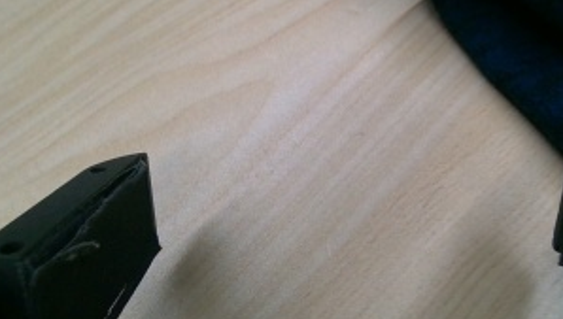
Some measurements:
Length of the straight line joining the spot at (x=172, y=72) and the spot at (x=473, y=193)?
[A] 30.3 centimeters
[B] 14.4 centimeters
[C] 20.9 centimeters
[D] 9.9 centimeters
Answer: D
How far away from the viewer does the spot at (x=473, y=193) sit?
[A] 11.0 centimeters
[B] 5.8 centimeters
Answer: A
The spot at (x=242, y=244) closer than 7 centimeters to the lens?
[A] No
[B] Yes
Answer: A
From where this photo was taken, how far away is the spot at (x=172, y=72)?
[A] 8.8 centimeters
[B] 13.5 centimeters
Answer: B
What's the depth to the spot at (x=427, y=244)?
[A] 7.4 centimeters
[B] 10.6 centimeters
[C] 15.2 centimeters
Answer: B
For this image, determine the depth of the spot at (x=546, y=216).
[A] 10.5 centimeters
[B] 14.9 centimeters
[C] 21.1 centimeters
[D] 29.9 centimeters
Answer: A
